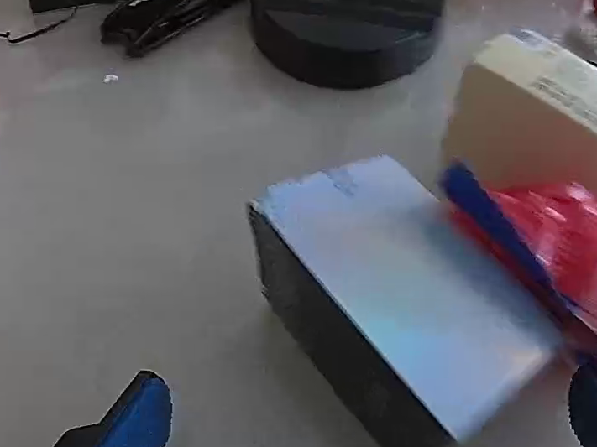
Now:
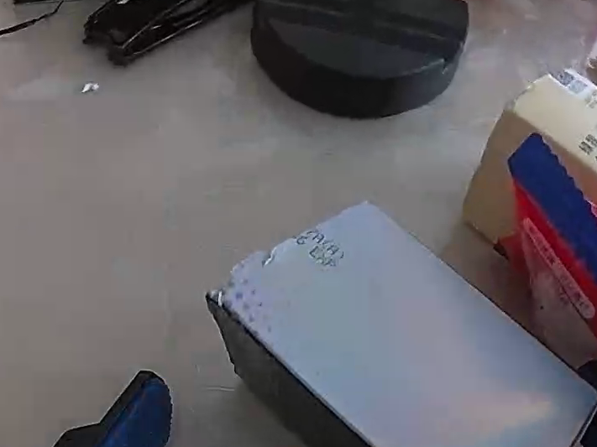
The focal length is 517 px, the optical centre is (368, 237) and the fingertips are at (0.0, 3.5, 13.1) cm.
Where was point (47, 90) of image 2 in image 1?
[71, 83]
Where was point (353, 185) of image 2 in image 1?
[352, 146]
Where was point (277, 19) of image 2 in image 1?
[273, 9]
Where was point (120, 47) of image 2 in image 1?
[134, 42]
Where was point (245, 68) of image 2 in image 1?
[247, 55]
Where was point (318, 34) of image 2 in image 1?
[311, 19]
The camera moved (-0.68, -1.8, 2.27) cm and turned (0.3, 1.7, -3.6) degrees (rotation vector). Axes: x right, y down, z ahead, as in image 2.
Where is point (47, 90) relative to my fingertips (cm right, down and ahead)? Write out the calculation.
Same point in image 1: (71, 83)
Lens distortion: too large to triangulate
Depth by eye ≈ 16.9 cm
Right of the camera ≈ -12.6 cm
Down from the camera ≈ -5.8 cm
Offset = (right, down, depth) - fingertips = (-12.6, -5.8, 16.9) - (0.0, 3.5, 13.1) = (-12.6, -9.3, 3.8) cm
Is that point where the fingertips would close? no
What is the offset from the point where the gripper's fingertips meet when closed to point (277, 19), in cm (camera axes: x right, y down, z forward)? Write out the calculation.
Same point in image 1: (273, 9)
Lens distortion: too large to triangulate
Depth by eye ≈ 19.2 cm
Right of the camera ≈ -3.6 cm
Down from the camera ≈ -8.7 cm
Offset = (right, down, depth) - fingertips = (-3.6, -8.7, 19.2) - (0.0, 3.5, 13.1) = (-3.6, -12.2, 6.1) cm
Is that point where the fingertips would close? no
